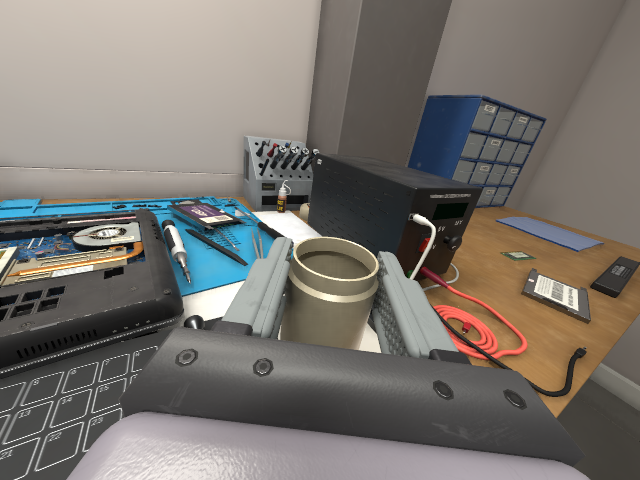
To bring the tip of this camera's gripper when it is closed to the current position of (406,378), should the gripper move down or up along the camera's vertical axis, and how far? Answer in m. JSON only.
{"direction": "down", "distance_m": 0.019}

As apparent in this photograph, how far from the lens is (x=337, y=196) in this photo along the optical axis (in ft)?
1.191

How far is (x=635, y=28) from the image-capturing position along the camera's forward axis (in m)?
0.971

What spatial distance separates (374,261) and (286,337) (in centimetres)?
6.9

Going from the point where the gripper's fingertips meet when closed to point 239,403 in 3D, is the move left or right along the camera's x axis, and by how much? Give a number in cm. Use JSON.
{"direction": "left", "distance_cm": 2.4}

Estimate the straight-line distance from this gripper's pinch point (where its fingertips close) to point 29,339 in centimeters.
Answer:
20.2

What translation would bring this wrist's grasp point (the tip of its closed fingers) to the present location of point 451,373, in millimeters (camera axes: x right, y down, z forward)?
(26, 19, -91)

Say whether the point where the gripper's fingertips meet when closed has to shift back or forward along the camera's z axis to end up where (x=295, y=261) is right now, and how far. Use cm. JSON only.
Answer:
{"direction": "back", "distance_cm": 2.6}

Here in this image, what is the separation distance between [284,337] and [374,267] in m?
0.069

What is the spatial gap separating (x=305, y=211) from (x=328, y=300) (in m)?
0.376

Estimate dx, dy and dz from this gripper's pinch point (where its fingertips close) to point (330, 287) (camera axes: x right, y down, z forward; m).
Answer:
(-0.003, 0.008, -0.036)

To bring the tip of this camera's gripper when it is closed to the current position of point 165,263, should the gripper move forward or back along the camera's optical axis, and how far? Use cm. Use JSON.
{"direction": "forward", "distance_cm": 9.2}

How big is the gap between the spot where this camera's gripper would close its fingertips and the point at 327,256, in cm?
1.4

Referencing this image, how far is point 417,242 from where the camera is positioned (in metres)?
0.286

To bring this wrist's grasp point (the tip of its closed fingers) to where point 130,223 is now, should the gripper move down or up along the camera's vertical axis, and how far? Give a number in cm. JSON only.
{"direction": "up", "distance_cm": 3.6}

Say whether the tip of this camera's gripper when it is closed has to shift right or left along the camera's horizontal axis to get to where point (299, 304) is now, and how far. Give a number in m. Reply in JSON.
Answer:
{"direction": "left", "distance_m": 0.019}

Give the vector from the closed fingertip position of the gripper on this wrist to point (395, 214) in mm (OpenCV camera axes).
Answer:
(77, -44, 116)

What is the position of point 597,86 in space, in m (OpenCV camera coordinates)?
(1.243, -0.688, 1.072)

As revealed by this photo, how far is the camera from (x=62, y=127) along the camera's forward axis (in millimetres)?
382

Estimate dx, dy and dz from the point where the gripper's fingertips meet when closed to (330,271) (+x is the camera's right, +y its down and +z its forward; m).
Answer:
(0.000, 0.007, 0.019)
